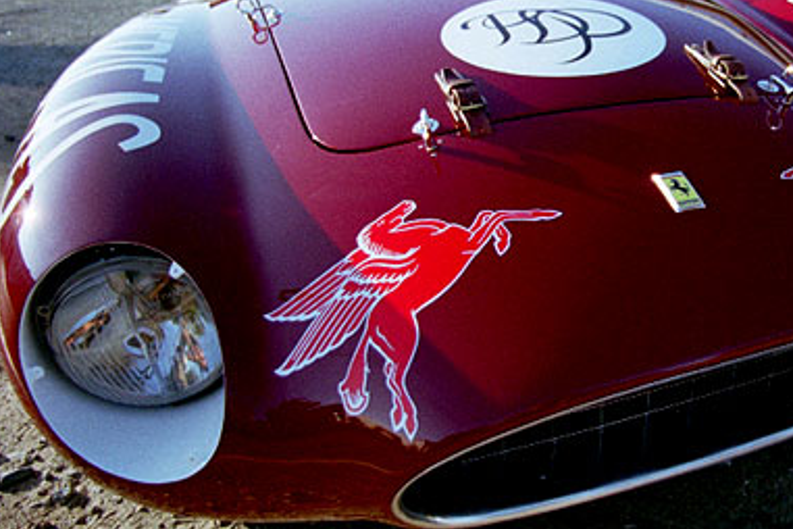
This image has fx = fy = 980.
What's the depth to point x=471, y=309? 1093 millimetres
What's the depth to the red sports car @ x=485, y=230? 1165 millimetres
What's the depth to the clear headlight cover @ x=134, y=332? 1105 millimetres
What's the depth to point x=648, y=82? 1416 millimetres
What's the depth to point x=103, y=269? 1112 millimetres
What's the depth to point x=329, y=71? 1407 millimetres
